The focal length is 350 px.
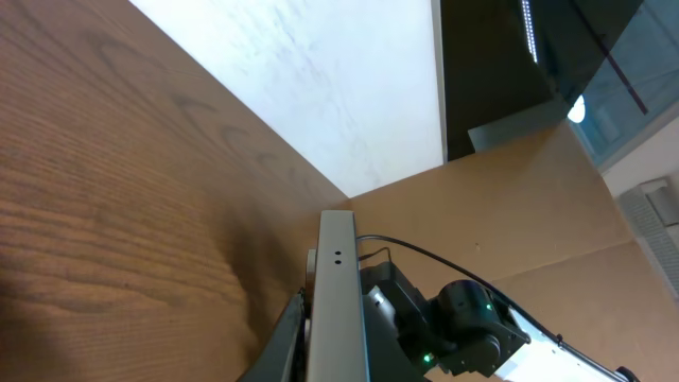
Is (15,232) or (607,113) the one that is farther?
(607,113)

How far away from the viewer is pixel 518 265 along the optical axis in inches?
40.39

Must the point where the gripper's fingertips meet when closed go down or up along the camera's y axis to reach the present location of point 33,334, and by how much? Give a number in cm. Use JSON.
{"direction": "down", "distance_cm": 5.2}

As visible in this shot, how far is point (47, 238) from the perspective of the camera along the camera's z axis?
231 millimetres

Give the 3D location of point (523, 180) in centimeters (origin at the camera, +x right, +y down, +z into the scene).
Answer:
(57.3, -3.5, 108.0)

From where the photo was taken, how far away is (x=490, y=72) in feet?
2.618

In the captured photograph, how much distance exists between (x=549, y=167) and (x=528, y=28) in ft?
1.719

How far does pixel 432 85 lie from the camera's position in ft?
2.489

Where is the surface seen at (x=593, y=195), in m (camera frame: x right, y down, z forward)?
(0.742, 0.011, 1.005)

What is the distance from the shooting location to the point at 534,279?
100.3 centimetres

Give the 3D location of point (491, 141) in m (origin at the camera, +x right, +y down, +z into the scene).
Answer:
(0.505, -0.169, 1.156)

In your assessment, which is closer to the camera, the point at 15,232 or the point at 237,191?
the point at 15,232

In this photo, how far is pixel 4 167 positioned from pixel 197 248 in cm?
18.4

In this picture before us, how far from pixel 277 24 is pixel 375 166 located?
25.35 inches

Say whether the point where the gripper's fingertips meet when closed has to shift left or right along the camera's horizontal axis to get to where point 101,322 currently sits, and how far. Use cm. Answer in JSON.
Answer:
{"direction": "left", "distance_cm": 17.3}

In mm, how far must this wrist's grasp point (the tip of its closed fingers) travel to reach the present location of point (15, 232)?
237

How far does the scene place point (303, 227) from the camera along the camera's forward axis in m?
0.731

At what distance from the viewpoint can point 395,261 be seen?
115.0cm

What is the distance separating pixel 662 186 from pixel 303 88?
118.68 inches

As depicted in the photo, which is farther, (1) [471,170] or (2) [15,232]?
(1) [471,170]

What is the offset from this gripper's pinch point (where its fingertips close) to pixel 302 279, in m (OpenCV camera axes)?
(-0.069, 0.126, 0.532)

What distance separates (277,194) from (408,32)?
0.372 m

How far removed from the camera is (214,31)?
48.8 centimetres

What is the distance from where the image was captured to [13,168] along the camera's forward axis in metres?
0.226

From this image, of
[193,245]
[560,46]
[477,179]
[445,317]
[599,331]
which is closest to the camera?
[445,317]

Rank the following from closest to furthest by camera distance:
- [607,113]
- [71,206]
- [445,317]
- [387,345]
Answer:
[387,345]
[71,206]
[445,317]
[607,113]

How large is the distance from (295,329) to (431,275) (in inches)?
42.88
